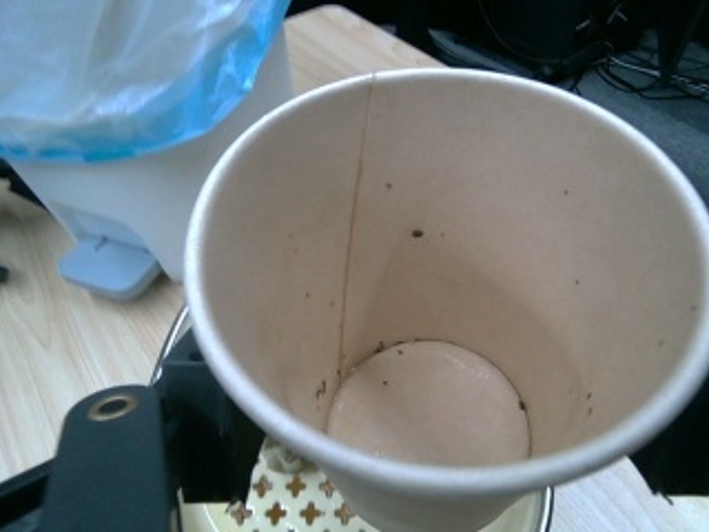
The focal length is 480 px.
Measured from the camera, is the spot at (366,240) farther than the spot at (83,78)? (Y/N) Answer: N
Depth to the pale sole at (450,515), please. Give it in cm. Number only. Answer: Not in view
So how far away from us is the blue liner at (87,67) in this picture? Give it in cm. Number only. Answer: 22.3
